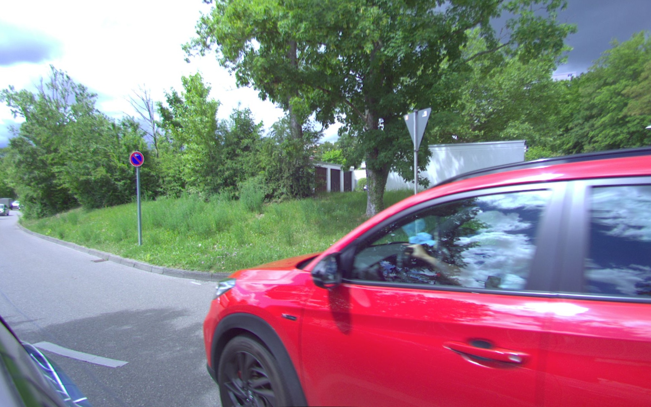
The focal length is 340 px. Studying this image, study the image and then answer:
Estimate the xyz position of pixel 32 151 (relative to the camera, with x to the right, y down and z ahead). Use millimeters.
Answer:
(-21182, -3657, 24899)

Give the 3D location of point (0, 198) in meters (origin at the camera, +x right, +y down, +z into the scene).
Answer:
(-66.29, -0.77, 70.18)

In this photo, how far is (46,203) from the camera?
26.3 m

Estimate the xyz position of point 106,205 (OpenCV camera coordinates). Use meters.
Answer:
(-14.15, 0.22, 22.41)

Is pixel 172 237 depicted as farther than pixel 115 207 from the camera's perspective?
No

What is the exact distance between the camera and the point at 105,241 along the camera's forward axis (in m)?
12.1

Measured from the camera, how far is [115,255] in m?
9.86

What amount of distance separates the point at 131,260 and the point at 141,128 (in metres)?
18.6

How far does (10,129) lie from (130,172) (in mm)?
33573

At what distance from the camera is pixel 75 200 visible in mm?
27160

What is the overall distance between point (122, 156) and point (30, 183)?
14533mm

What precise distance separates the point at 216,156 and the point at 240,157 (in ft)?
7.44

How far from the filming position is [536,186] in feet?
3.97

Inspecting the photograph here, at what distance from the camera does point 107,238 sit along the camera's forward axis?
12269 mm

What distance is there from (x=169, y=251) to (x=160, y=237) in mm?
1500

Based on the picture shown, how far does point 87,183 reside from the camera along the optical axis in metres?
22.5

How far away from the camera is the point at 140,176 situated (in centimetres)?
2243

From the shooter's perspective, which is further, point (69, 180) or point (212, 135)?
point (69, 180)

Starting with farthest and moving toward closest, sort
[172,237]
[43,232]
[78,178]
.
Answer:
1. [78,178]
2. [43,232]
3. [172,237]

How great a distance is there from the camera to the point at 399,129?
1015 centimetres

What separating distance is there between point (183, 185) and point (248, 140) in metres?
7.83

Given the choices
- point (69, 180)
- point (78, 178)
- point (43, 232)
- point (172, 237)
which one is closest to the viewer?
point (172, 237)

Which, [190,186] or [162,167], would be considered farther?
[162,167]
